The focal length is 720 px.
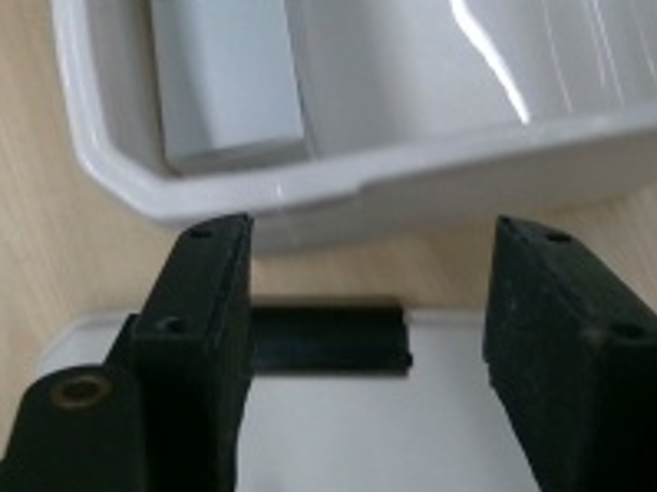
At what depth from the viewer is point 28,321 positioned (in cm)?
26.2

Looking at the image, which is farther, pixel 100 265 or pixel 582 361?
pixel 100 265

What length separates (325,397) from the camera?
228 mm

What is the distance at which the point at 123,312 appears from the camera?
0.857 feet

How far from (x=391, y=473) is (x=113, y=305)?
116 mm

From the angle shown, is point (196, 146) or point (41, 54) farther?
point (41, 54)

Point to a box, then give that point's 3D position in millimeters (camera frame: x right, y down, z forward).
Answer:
(219, 4), at (-28, -62, 181)

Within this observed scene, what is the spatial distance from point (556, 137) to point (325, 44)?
15.8 cm

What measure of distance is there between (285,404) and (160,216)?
110 millimetres

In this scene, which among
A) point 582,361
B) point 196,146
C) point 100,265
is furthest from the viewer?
point 100,265

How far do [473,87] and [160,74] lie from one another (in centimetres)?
13.7

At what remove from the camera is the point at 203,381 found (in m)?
0.072

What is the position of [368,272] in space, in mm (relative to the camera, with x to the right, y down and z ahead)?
(14, 9, 264)

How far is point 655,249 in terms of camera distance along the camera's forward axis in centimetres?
26.4

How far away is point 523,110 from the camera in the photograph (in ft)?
0.891

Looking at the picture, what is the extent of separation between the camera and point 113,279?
26.5cm

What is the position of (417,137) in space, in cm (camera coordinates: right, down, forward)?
(3.3, -4.1, 27.0)

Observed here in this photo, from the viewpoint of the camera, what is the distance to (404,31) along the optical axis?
10.90 inches
